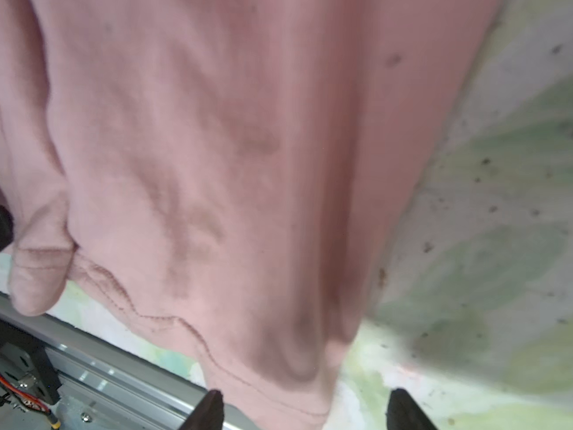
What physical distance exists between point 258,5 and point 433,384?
0.120 metres

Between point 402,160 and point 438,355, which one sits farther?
point 438,355

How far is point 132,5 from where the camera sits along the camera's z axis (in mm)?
75

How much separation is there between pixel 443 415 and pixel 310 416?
5.3 cm

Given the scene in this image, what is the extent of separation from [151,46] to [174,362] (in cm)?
15.3

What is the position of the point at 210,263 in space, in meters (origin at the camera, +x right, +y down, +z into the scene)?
(-0.026, 0.016, 0.103)

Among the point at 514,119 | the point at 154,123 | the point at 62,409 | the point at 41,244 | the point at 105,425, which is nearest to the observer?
the point at 514,119

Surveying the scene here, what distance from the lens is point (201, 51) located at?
0.073 metres

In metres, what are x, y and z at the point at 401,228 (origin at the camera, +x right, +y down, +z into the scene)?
(0.033, 0.004, 0.082)

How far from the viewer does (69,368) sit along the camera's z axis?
9.21 inches

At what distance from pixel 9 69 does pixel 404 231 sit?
0.127 metres

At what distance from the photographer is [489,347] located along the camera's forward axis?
86 millimetres

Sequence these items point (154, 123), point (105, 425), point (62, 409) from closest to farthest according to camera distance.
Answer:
point (154, 123) < point (105, 425) < point (62, 409)

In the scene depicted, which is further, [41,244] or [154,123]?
[41,244]

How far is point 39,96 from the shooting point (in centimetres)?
10.1

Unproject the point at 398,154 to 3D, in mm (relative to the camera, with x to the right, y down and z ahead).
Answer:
(28, -14, 72)

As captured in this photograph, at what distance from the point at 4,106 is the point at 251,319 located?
0.343ft

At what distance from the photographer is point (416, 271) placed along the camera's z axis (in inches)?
3.38

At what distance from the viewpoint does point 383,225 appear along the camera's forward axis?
0.081m

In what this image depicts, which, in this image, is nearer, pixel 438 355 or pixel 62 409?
pixel 438 355

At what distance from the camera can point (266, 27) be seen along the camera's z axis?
0.067 m

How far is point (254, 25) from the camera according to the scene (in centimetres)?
6.7

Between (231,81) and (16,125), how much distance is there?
0.273 ft
